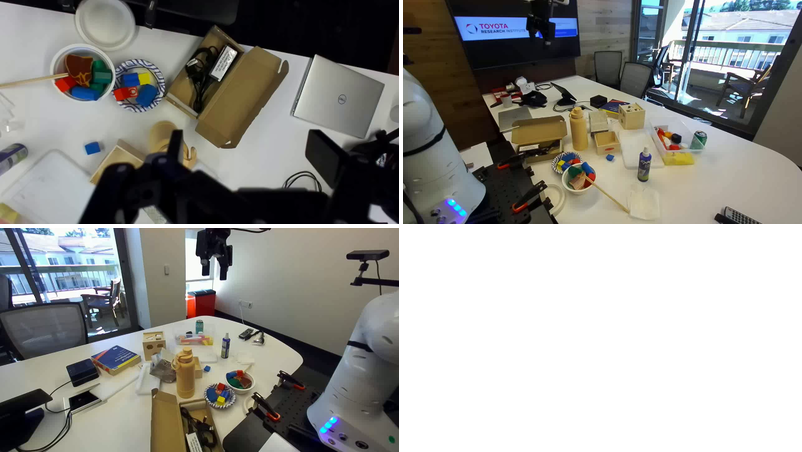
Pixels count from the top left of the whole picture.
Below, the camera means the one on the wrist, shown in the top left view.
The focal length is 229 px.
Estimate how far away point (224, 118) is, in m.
0.748
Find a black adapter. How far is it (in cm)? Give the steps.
Pixel: (213, 76)
Opposite edges: (187, 62), (215, 79)
Size in the image = √((215 − 187)² + (79 − 62)²) = 33 px
Real size ≈ 9.7 cm
Depth = focal length × real size ÷ size in the image = 229 × 9.7 ÷ 33 = 67.3 cm
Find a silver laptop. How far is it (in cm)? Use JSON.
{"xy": [340, 92], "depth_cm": 85.1}
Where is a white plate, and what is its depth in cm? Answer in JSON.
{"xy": [105, 25], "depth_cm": 63.4}
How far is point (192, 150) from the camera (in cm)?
71.6
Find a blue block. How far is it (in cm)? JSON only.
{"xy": [92, 148], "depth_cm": 67.1}
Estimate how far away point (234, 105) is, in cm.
74.6
